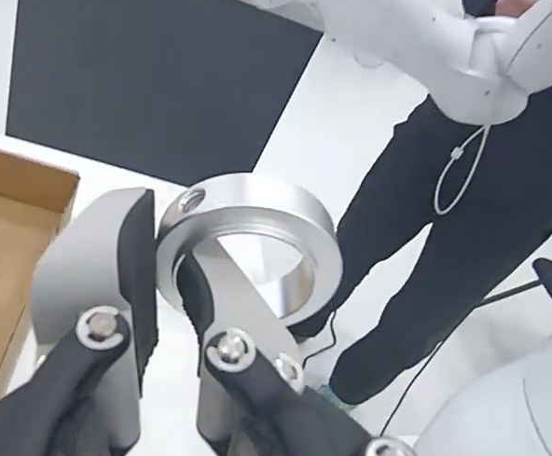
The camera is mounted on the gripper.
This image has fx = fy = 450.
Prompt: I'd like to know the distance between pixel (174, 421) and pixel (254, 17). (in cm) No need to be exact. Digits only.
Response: 98

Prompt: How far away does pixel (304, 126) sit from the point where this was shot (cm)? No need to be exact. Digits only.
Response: 318

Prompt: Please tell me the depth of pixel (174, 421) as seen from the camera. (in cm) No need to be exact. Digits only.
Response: 40

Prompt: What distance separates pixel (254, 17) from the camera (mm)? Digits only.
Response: 1096

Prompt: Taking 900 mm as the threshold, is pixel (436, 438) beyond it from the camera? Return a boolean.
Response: false

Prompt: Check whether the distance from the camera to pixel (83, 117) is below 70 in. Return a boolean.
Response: true

